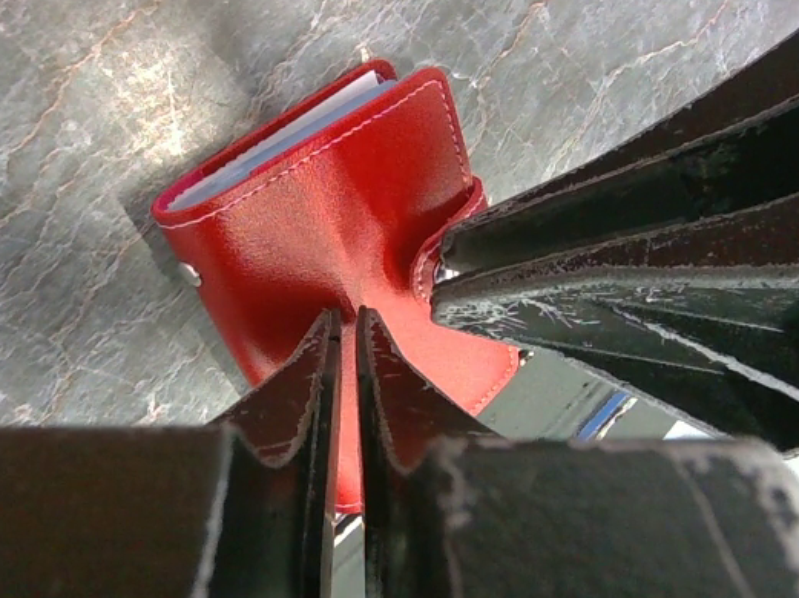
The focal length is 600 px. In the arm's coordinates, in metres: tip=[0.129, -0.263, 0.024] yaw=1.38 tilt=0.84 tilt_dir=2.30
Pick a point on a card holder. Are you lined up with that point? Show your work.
Card holder: at (332, 216)
Going straight down, the gripper lands at: (309, 307)
Offset right in the image ≈ -0.003 m
Offset up in the image ≈ 0.028 m
Image right, in the arm's axes = (cos(yaw), sin(yaw)) = (cos(1.38), sin(1.38)) = (0.190, 0.982)
Image up, in the arm's axes = (-sin(yaw), cos(yaw)) = (-0.982, 0.190)
Move = offset right × image right + offset up × image up = -0.003 × (0.190, 0.982) + 0.028 × (-0.982, 0.190) = (-0.028, 0.002) m
Goal = tip + move = (0.129, -0.263) + (-0.028, 0.002) = (0.101, -0.261) m
Length of the move = √((-0.028)² + 0.002²) = 0.028 m
Lined up (within 0.02 m)? 0.028 ≥ 0.02, so no
